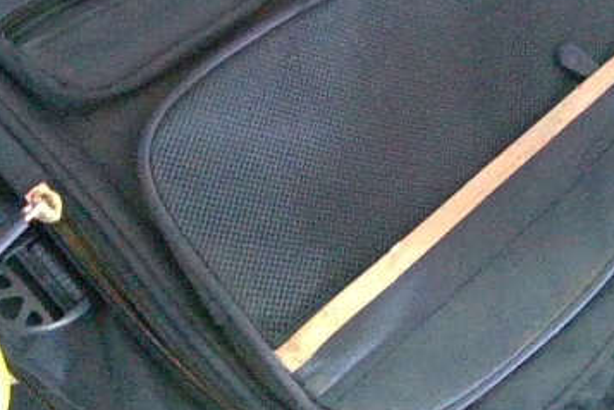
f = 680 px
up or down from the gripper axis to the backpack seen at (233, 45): down
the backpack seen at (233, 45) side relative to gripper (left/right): left
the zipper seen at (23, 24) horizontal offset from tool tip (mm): 115 to the left
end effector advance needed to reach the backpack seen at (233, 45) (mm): 174
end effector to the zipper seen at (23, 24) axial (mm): 161
